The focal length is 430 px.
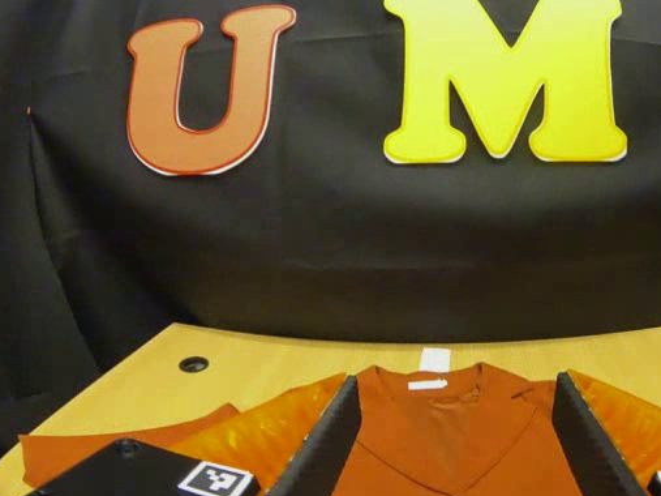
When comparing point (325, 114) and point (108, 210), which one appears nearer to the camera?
point (325, 114)

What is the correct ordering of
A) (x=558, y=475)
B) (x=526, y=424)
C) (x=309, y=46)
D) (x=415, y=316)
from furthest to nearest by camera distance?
(x=415, y=316) > (x=309, y=46) > (x=526, y=424) > (x=558, y=475)

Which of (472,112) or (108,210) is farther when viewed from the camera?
(108,210)

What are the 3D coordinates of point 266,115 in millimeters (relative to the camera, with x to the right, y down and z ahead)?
(-102, -211, 577)

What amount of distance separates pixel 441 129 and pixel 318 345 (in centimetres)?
44.3

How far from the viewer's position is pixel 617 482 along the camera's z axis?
0.209 ft

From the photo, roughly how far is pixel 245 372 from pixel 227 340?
12.6 centimetres

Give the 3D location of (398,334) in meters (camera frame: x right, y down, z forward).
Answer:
(0.105, 0.162, 0.667)

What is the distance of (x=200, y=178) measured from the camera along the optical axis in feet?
2.059

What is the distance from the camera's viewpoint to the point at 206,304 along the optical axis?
75.2 centimetres

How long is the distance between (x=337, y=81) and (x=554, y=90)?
0.994 feet

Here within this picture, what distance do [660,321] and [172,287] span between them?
0.878 meters

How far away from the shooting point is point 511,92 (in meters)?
0.475

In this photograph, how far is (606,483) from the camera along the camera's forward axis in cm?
7.0

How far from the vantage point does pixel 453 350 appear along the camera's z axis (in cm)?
63.5

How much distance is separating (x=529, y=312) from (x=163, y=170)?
0.642 m

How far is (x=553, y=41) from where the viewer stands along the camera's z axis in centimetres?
43.9

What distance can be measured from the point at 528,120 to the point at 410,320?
1.273 ft

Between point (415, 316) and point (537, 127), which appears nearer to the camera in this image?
point (537, 127)

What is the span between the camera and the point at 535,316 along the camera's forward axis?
1.952 feet

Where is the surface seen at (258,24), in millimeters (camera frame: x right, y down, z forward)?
(-137, -372, 551)

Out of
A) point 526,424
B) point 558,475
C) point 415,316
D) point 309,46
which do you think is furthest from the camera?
point 415,316

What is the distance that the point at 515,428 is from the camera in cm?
43.0
